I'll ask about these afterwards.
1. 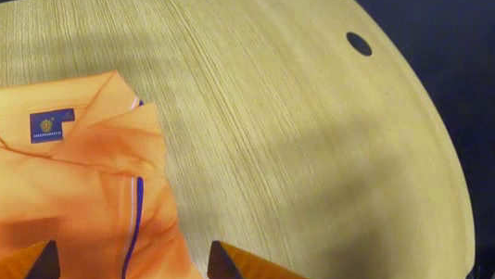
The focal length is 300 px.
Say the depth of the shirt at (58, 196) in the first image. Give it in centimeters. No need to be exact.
Its depth is about 19cm.

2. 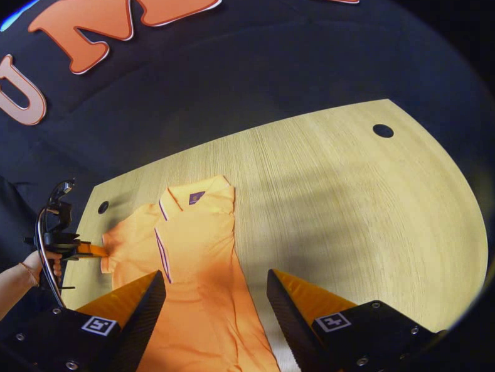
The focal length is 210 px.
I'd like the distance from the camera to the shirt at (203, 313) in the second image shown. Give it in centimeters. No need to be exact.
The shirt at (203, 313) in the second image shown sits about 25cm away.

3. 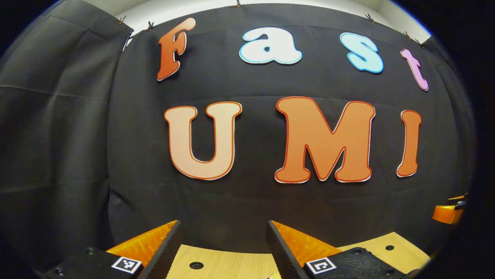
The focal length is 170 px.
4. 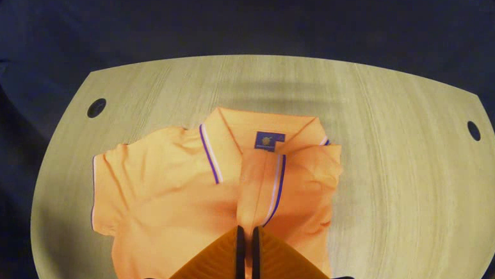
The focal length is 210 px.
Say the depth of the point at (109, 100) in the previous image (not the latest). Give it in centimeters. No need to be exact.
59cm, roughly.

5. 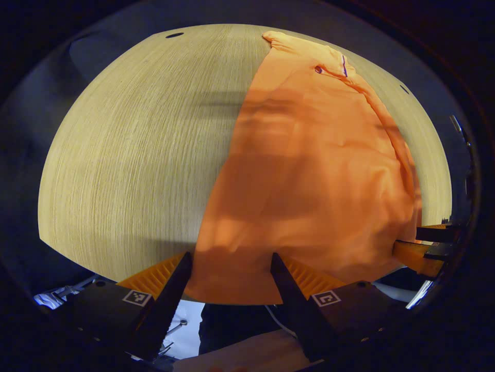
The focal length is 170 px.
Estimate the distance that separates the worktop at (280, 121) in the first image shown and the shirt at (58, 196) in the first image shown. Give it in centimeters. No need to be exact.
About 22cm.

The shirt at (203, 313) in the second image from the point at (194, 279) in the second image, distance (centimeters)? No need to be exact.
I get 7cm.

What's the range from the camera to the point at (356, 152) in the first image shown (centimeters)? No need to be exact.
Estimated at 32cm.

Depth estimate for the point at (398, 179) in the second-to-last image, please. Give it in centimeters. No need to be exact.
The point at (398, 179) in the second-to-last image sits about 23cm away.

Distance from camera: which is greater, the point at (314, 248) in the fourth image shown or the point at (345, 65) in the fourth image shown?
That's the point at (345, 65) in the fourth image shown.

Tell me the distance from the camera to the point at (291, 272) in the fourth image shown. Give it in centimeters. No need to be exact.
Roughly 8cm.

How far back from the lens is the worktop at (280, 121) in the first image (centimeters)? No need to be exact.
Roughly 30cm from the viewpoint.

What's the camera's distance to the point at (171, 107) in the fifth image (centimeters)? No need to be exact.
About 17cm from the camera.

